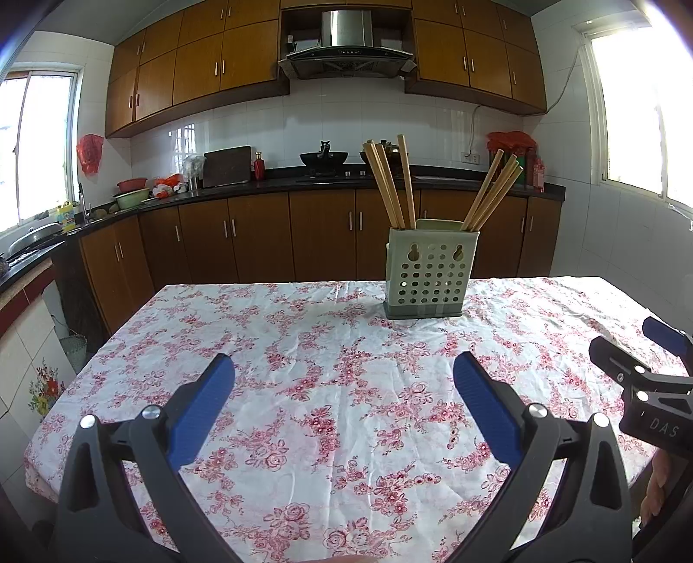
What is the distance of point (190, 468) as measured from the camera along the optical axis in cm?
16.4

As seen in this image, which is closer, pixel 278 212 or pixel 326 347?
pixel 326 347

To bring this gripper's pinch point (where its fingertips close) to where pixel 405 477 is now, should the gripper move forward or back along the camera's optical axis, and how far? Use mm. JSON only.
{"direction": "forward", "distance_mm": 41}

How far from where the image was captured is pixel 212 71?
118.6 cm

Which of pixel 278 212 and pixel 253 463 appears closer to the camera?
pixel 253 463

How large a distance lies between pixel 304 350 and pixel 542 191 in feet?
6.398

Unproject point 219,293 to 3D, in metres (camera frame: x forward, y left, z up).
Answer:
(0.478, 0.243, -0.021)

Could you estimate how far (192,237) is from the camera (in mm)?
1476

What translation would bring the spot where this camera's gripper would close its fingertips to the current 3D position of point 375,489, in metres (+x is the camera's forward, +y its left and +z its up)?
(0.033, -0.025, -0.129)

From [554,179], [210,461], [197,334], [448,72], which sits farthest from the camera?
[554,179]

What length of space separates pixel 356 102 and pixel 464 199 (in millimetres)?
1068

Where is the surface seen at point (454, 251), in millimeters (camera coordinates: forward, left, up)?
(350, -153, 44)

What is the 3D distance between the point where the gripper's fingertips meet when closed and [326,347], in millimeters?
215

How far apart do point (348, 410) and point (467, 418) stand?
0.122 m

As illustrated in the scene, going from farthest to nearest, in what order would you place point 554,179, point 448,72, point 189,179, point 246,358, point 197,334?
point 189,179 → point 554,179 → point 448,72 → point 197,334 → point 246,358

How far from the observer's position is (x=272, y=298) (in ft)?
1.522

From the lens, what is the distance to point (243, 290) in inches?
19.26

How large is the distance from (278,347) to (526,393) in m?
0.318

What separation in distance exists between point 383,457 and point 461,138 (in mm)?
2199

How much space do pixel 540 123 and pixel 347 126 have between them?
5.213ft

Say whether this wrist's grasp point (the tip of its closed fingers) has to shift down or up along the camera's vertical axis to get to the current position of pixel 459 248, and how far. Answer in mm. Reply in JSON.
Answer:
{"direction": "up", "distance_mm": 83}

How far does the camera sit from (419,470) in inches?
6.96

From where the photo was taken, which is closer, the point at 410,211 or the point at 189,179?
the point at 410,211

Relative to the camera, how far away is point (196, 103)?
1.365 meters

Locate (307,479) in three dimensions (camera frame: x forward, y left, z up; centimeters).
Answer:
(17.3, 3.0, -16.0)

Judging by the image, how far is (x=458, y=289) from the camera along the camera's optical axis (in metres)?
0.382

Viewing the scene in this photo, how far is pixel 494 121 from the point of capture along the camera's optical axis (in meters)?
1.658
